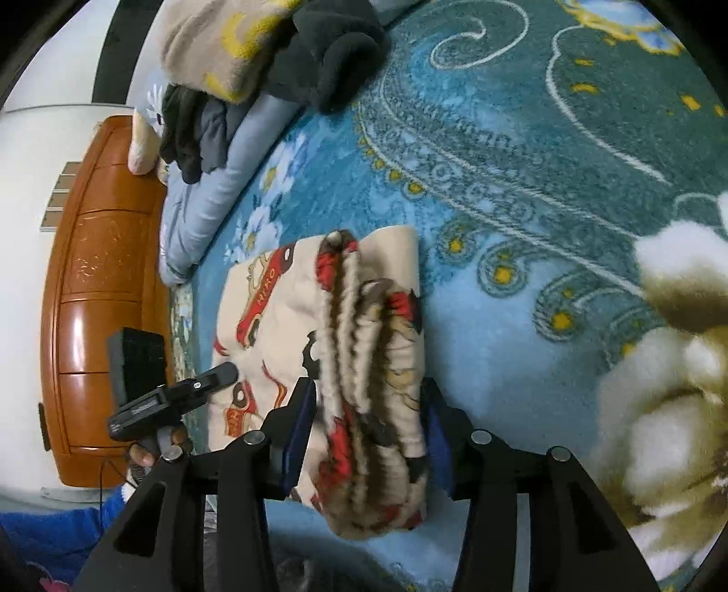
<question>How far is point 136,344 from me, looking through this camera?
A: 14.0 centimeters B: 22.5 centimeters C: 36.0 centimeters</question>
<answer>B: 22.5 centimeters</answer>
<question>Measure point 561,379 to point 300,185, straight line.
A: 21.5 centimeters B: 14.2 centimeters</question>
<answer>A: 21.5 centimeters</answer>
<question>Estimate the distance that separates point 520,230 and point 236,151.
A: 59.0 centimeters B: 31.3 centimeters</question>
<answer>B: 31.3 centimeters</answer>
<question>What's the range from the camera to point 561,379?
A: 7.5 centimeters B: 17.3 centimeters C: 26.2 centimeters D: 11.4 centimeters</question>
<answer>A: 7.5 centimeters</answer>
<question>what is distance of point 200,262 to the camera
A: 49.6 centimeters B: 408.3 centimeters C: 100.1 centimeters D: 202.2 centimeters</question>
<answer>A: 49.6 centimeters</answer>
<question>distance from camera to point 236,151?
A: 117.5 centimeters B: 71.3 centimeters C: 26.3 centimeters D: 43.3 centimeters</question>
<answer>C: 26.3 centimeters</answer>
